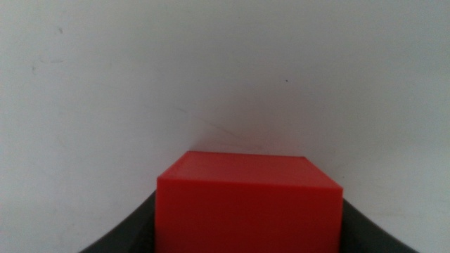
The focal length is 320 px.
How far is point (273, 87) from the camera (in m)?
0.135
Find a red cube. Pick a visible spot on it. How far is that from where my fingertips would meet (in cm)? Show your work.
Where the fingertips would meet: at (242, 210), depth ~ 11.9 cm
Red cube: at (249, 211), depth ~ 8.8 cm
Ahead = object depth - fingertip depth = 8.8 - 11.9 = -3.1 cm
Right of the fingertips ~ 0.0 cm
Down from the fingertips ~ -0.8 cm
Distance = sqrt(ahead**2 + right**2 + down**2) = sqrt((-3.1)**2 + 0.0**2 + (-0.8)**2) = 3.2 cm
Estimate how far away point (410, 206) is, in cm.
13.8
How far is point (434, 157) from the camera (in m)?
0.136
